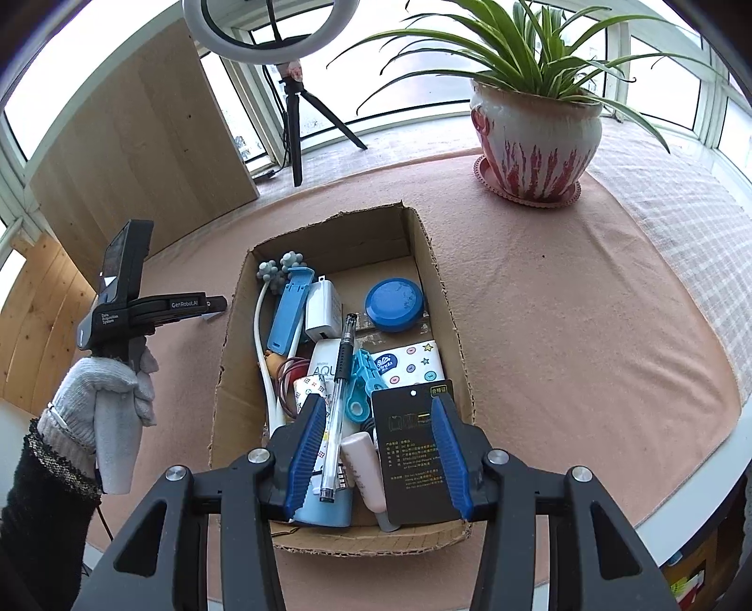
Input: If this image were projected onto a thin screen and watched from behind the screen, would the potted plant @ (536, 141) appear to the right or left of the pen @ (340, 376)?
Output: left
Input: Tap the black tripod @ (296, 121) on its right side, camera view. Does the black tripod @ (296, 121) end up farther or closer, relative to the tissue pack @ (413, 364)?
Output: farther
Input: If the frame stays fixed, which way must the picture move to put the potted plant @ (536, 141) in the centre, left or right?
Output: left
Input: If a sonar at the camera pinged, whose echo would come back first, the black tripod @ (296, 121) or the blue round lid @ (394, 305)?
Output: the blue round lid
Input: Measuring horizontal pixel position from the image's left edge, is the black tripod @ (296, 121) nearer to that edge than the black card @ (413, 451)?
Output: yes
